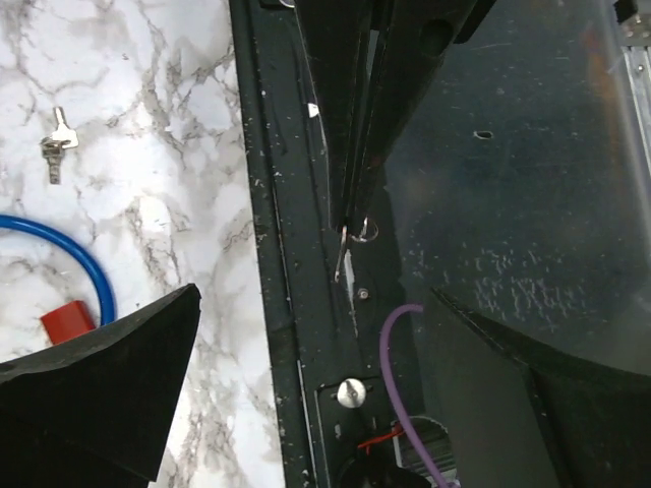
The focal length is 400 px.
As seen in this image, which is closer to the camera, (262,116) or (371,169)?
(371,169)

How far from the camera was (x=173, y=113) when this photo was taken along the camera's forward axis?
1.302 ft

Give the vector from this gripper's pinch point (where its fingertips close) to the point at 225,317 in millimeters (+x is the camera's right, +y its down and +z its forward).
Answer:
(-93, 48, 237)

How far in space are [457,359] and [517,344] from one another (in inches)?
0.88

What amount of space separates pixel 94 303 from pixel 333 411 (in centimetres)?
24.9

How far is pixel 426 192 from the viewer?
45.1 centimetres

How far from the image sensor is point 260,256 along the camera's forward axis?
15.98 inches

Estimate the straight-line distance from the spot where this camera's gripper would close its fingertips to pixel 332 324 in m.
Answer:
0.27

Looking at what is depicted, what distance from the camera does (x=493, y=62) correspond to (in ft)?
1.62

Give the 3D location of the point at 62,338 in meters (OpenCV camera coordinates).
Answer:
(-0.224, 0.075, 0.332)

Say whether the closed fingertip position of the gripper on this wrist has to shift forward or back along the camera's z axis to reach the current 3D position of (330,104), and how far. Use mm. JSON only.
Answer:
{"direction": "back", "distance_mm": 35}

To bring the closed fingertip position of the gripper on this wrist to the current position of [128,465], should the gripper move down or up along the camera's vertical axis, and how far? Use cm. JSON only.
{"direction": "down", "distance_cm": 3.5}

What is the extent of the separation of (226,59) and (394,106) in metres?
0.37

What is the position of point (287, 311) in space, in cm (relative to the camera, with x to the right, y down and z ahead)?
(-4.2, 6.4, 40.7)

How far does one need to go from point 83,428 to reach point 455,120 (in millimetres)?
478

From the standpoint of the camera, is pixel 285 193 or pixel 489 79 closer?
pixel 285 193

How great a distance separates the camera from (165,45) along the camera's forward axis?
40.3 cm

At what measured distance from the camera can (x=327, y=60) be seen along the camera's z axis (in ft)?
0.34

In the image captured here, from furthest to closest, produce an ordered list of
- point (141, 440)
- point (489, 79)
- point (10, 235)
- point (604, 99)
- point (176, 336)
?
point (604, 99)
point (489, 79)
point (10, 235)
point (176, 336)
point (141, 440)

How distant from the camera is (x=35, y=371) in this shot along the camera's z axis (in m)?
0.07

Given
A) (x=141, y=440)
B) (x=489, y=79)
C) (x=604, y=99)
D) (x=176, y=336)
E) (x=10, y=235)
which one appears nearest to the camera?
(x=141, y=440)

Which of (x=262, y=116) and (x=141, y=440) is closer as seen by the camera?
(x=141, y=440)

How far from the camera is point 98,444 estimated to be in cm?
8.5

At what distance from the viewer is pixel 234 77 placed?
416mm

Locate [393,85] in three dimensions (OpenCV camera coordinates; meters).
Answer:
(0.018, -0.044, 0.107)

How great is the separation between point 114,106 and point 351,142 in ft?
1.16

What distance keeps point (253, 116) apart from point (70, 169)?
18.2 cm
